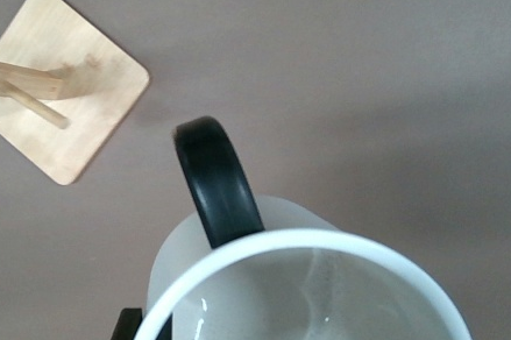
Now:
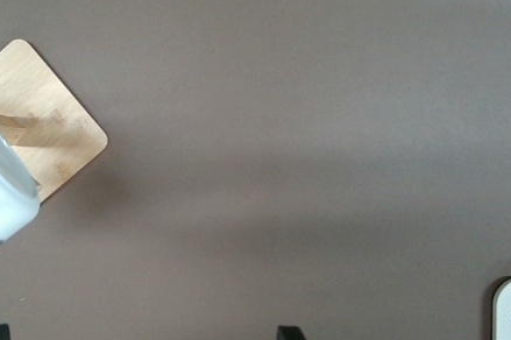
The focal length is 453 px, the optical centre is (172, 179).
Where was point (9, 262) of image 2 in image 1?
[74, 223]
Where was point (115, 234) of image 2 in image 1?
[176, 177]
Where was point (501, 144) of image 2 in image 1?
out of view
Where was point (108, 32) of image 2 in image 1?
out of view
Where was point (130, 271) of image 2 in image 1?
hidden
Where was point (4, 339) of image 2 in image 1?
on the gripper
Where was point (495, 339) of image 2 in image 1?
out of view
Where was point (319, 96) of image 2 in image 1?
out of view
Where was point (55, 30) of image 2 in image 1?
out of view
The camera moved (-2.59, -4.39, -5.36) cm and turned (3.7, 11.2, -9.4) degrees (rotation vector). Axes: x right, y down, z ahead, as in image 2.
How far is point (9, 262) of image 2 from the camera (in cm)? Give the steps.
Same point in image 1: (74, 223)
Lens distortion: small
Without the rotation = (74, 223) rotated by (-3.7, -11.2, 9.4) degrees = (-34, 231)
Shift in x = -34 - 9 = -43 px
Pixels from centre = -34 - 172 = -206 px
Depth = (focal length * move right - pixels from centre * move ahead) / shift = (453 * (-2.59) - (-206) * (-5.36)) / (-43) = (-1173.27 - 1104.16) / (-43) = -2277.43 / (-43) = 53.0 cm
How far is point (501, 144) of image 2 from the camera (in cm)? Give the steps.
Same point in image 1: out of view, so can't triangulate
Estimated depth: about 53.7 cm
